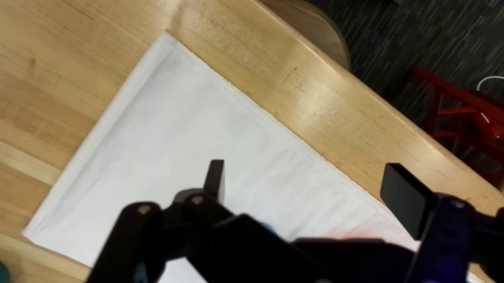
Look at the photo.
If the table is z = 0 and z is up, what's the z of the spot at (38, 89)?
0.0 centimeters

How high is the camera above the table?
28.0 centimeters

